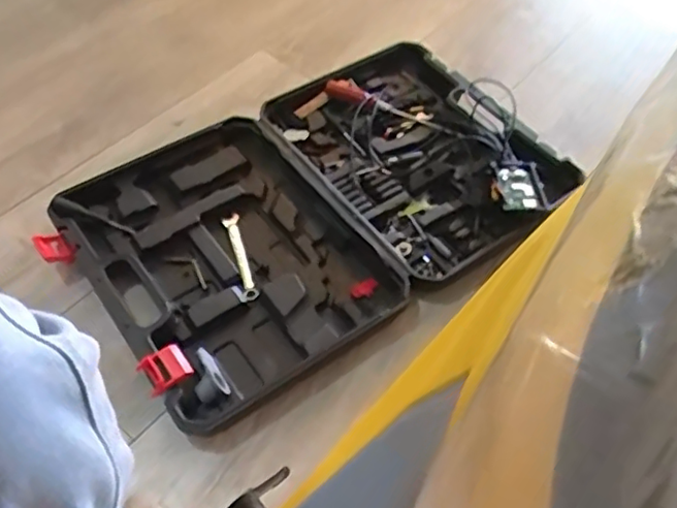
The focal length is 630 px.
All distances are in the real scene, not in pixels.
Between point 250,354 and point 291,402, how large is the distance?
0.251ft

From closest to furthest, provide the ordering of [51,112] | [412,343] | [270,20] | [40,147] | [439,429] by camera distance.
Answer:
[439,429] → [412,343] → [40,147] → [51,112] → [270,20]

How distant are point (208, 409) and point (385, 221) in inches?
13.71

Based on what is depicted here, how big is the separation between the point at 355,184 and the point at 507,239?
23.2cm

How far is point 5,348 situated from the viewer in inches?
8.60

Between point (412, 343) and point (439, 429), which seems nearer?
point (439, 429)

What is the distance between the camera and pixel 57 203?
0.848m

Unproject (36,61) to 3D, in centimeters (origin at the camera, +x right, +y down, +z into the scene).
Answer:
(-53.7, -34.2, 112.5)

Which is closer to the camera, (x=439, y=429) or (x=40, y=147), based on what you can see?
(x=439, y=429)

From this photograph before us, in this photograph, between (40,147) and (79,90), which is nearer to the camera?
(40,147)

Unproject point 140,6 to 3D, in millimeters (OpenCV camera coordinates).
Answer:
(-361, -451, 1155)

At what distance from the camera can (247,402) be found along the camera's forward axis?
0.744 meters

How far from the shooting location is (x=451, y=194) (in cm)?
90.5

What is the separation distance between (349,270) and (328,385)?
16.4 centimetres

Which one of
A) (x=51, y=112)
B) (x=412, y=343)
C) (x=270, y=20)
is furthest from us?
(x=270, y=20)

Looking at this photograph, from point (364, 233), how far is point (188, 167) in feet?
0.929

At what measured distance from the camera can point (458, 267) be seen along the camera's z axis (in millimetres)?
848

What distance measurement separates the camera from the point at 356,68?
3.452ft

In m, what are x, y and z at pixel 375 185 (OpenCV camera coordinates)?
(0.054, -0.101, 0.927)

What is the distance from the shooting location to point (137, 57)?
3.589 feet

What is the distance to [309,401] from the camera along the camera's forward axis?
2.517 ft

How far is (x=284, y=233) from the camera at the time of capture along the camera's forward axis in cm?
87.3

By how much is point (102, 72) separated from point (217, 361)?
60.6 cm
